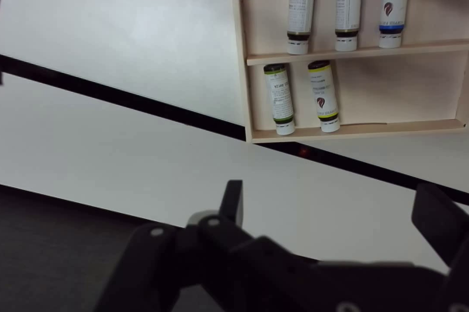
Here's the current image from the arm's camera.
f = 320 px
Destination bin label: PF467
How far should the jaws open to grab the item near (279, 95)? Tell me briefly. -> I'd put it at 2.3 cm.
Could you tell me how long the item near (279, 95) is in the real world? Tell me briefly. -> My estimate is 8.0 cm.
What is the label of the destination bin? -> PF467
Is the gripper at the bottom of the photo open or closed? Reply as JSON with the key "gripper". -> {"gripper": "open"}
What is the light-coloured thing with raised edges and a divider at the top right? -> It is a wooden tray or rack split into compartments.
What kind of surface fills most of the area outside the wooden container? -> It is a pale, smooth tabletop with a dark gap running across it.
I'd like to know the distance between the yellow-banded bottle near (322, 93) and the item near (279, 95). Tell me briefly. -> Roughly 4.7 cm in a straight line.
